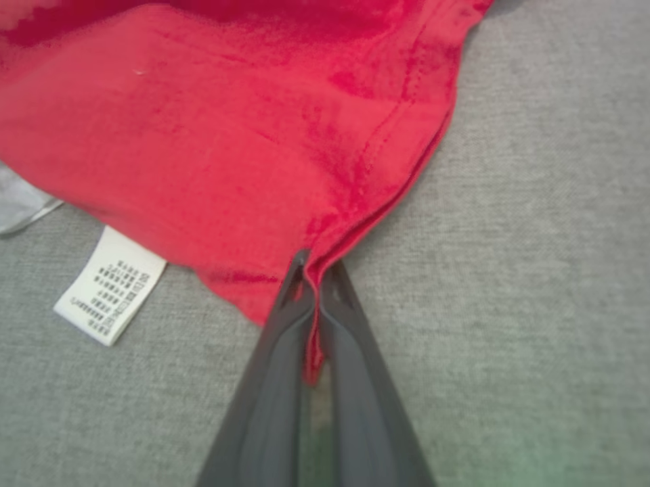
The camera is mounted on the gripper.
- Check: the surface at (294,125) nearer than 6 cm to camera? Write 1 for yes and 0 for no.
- 0
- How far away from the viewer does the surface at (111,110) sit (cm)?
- 11.5 cm from the camera.
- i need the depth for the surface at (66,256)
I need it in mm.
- It's roughly 102 mm from the lens.
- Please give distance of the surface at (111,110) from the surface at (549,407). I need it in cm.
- Roughly 15.6 cm in a straight line.
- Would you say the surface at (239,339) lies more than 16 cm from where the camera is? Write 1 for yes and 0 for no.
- 0
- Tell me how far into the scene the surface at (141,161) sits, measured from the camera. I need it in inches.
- Its depth is about 4.3 in.
